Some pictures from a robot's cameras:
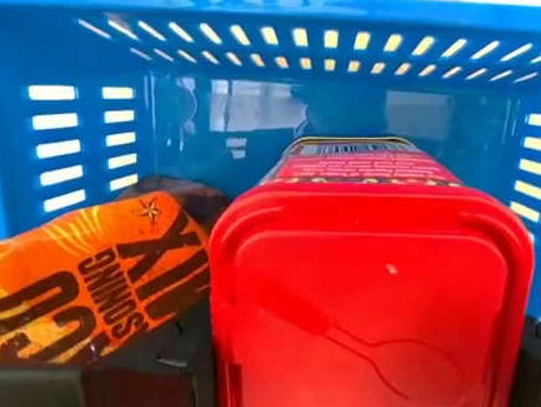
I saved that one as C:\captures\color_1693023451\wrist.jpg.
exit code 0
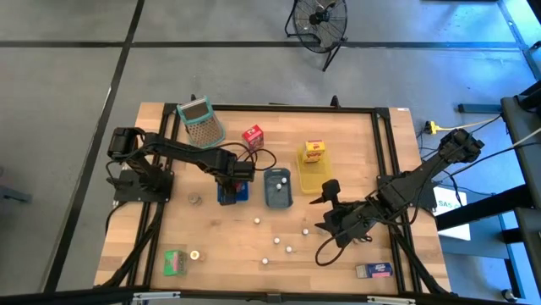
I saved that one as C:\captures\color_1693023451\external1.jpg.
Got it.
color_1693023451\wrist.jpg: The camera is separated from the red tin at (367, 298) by 6 cm.
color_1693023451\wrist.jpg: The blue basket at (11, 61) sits 9 cm from the camera.
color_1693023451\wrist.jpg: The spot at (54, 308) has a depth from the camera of 8 cm.
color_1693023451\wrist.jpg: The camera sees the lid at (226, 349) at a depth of 7 cm.
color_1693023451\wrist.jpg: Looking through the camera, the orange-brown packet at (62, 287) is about 8 cm away.
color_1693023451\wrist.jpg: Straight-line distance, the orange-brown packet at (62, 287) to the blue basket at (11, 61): 5 cm.
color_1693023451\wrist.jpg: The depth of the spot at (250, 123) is 14 cm.
